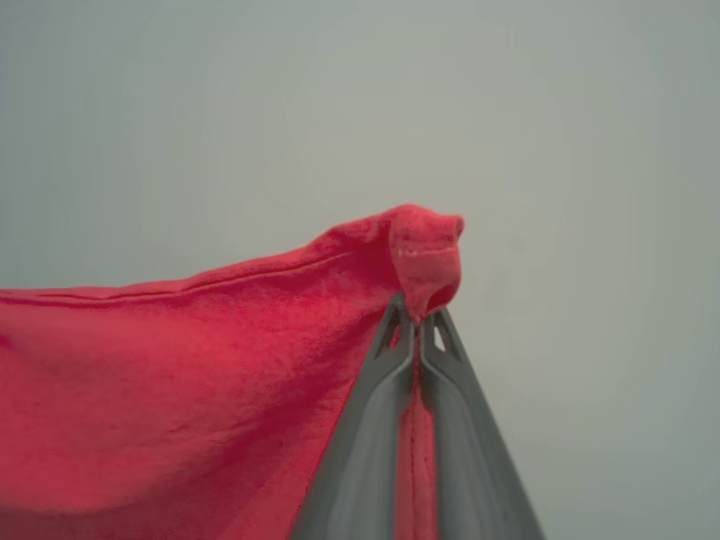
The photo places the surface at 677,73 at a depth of 12.2 inches.
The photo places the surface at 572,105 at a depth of 13.9 inches.
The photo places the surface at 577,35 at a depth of 13.3 inches.
